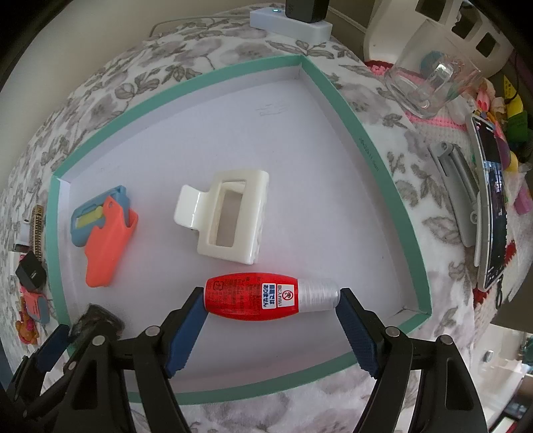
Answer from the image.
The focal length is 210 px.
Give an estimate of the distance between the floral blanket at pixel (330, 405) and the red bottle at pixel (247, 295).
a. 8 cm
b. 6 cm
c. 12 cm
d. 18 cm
c
